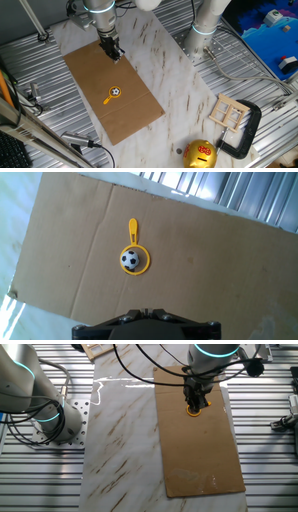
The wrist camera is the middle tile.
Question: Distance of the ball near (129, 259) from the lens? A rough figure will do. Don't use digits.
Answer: Thirty-nine centimetres

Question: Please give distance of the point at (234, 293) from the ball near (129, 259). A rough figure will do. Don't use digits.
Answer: Twenty-one centimetres

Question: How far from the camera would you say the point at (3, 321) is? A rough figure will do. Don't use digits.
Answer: Forty-five centimetres

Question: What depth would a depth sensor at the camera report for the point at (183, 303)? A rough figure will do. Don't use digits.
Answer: Forty-one centimetres

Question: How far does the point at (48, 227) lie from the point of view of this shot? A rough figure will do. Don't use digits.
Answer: Forty-three centimetres

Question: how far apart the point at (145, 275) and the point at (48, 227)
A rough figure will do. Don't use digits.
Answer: Twenty-two centimetres

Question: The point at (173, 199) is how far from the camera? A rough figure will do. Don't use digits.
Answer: Forty-two centimetres

